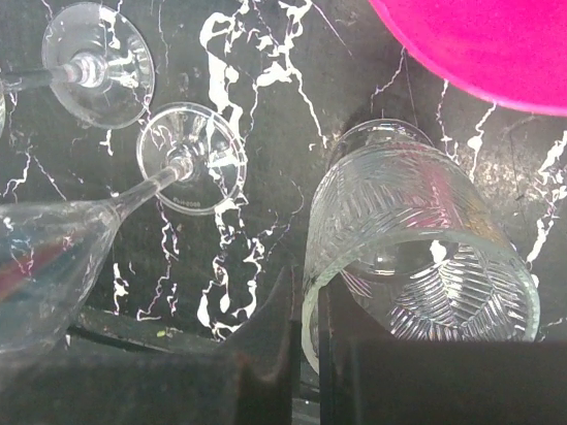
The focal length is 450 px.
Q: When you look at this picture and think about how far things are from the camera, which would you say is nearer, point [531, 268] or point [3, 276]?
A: point [3, 276]
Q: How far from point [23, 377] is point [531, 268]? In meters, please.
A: 0.27 meters
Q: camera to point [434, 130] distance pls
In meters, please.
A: 0.23 meters
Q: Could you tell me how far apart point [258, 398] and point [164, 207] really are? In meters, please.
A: 0.26 meters
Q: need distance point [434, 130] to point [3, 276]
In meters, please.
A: 0.20 meters
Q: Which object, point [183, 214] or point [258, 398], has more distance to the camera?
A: point [183, 214]
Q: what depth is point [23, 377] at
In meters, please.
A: 0.03 meters
